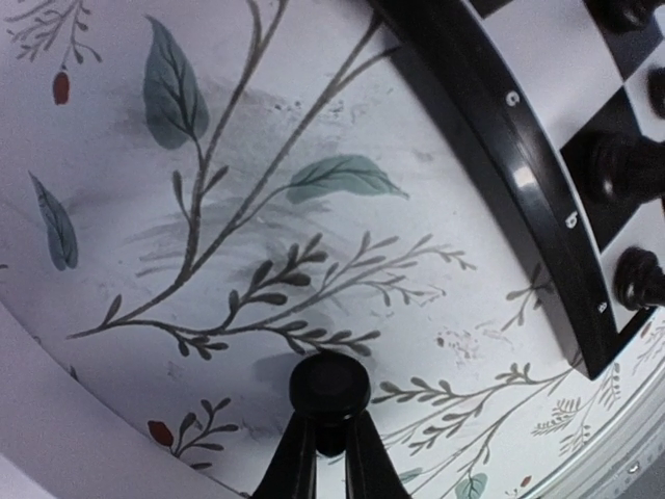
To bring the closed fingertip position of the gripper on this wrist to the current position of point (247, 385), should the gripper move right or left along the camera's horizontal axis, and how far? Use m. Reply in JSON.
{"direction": "left", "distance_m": 0.022}

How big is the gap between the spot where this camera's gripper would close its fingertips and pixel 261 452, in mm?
25

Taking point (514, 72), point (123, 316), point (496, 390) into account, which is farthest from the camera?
point (496, 390)

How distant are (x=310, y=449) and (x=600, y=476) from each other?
20.3cm

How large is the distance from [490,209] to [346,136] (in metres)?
0.041

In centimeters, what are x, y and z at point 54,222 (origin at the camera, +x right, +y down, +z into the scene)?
(-6.9, -0.5, 7.1)

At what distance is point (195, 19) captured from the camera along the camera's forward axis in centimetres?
6.3

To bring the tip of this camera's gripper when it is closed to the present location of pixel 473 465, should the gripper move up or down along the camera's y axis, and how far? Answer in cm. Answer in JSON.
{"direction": "down", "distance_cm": 3.3}

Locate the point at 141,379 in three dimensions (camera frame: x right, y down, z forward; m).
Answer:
(-0.052, 0.038, 0.085)

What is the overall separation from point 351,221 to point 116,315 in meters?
0.064

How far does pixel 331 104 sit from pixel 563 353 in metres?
0.110

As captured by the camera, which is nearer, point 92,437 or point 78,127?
point 78,127

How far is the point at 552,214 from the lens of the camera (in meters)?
0.068

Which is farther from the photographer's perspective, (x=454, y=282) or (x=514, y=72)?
(x=454, y=282)

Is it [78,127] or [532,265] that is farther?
[532,265]

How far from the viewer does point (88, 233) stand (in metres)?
0.073

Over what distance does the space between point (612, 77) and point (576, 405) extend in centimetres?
12.3

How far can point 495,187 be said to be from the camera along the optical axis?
3.20 inches

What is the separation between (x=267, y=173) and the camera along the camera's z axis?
0.245 feet

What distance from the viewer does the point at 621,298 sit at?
0.249 ft

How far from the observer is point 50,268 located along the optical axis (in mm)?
73

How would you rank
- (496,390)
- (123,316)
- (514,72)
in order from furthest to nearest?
1. (496,390)
2. (123,316)
3. (514,72)

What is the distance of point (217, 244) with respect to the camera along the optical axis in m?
0.078

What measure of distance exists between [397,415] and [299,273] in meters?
0.055

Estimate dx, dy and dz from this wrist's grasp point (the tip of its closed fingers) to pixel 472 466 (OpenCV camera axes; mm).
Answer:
(55, 34, 17)

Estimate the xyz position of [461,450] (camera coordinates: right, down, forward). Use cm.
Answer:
(4.8, 7.4, 10.7)

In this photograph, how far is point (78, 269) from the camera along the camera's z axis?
0.245ft
